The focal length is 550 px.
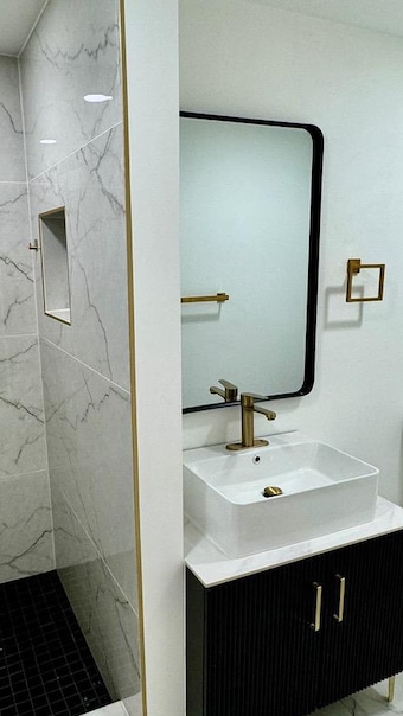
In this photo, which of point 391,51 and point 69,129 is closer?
point 69,129

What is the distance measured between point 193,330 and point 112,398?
444mm

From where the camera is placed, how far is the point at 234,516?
1429 mm

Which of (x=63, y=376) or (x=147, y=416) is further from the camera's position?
(x=63, y=376)

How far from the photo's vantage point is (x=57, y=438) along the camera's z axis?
218cm

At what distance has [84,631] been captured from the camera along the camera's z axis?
2.05 m

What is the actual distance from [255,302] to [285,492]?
65cm

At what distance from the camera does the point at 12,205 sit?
7.19 feet

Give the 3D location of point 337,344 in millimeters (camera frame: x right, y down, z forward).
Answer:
(508, -47, 2086)

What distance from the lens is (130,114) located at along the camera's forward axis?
1.20 metres

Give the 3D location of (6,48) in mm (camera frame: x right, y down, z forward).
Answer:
(-731, -1153, 2041)

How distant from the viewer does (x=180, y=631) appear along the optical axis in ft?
4.91

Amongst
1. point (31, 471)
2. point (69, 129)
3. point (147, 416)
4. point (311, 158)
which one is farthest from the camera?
point (31, 471)

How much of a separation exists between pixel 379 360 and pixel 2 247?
5.21ft

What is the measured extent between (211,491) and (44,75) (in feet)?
4.71

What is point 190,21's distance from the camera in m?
1.63

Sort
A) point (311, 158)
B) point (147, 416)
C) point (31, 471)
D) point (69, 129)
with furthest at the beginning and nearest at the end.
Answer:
point (31, 471) → point (311, 158) → point (69, 129) → point (147, 416)

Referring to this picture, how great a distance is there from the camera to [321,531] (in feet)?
5.19

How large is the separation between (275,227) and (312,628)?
1258 mm

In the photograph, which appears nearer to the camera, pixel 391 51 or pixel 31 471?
pixel 391 51

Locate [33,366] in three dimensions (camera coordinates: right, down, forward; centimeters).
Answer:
(-73, 4, 233)

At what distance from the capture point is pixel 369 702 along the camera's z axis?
1885 mm

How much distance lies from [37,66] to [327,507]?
1.73m
